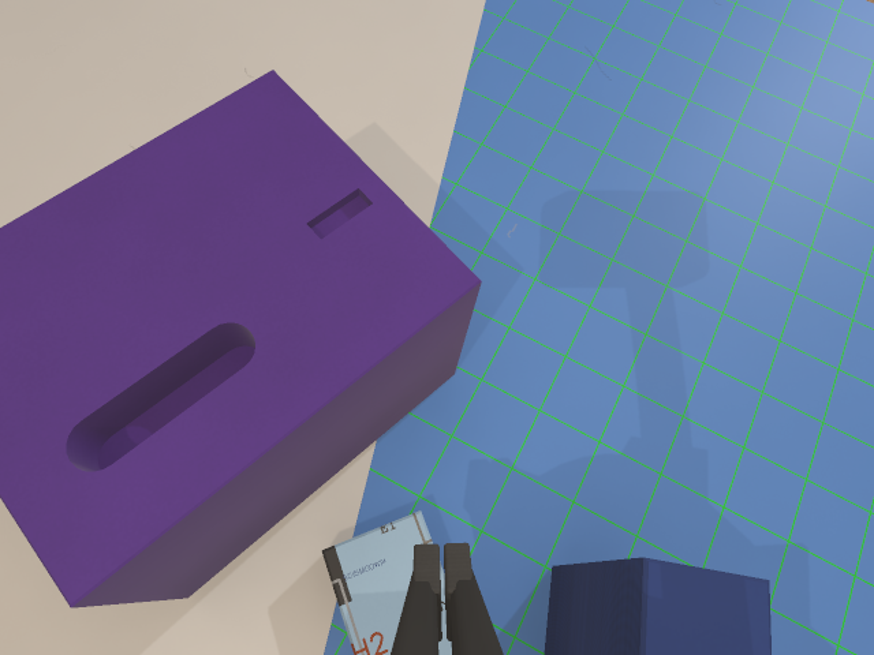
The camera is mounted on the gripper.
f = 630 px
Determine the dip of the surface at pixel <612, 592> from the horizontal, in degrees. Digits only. 90
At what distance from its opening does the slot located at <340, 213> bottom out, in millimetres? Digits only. 3
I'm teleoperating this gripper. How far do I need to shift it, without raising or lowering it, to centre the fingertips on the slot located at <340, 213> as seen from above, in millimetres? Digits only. 85
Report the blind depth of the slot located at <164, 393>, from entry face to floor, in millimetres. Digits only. 15
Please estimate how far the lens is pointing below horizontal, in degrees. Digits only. 68
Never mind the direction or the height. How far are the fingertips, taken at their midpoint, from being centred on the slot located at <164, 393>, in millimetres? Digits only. 70
